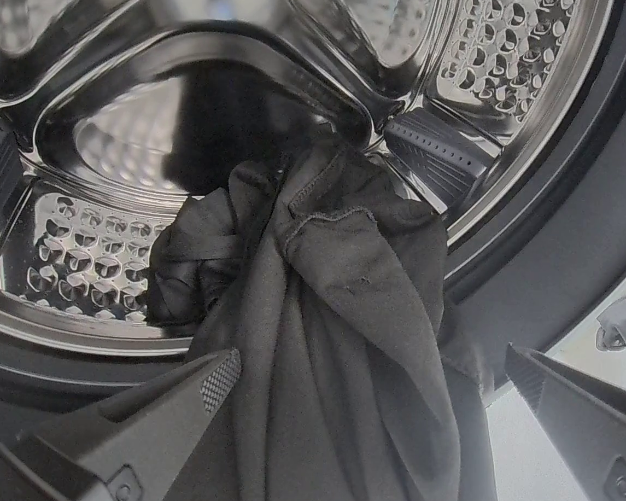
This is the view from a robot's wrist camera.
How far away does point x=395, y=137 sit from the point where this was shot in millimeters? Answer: 264 mm
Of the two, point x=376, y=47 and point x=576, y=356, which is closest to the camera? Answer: Point x=376, y=47
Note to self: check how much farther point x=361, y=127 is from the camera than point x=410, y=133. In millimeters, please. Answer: 63 mm
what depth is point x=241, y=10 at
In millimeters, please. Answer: 186 mm
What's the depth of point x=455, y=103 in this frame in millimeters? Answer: 249 mm
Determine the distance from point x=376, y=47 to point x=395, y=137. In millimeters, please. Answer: 103 mm
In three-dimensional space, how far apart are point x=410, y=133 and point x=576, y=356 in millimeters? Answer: 515 mm
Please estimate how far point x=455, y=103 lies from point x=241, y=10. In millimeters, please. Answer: 228 mm
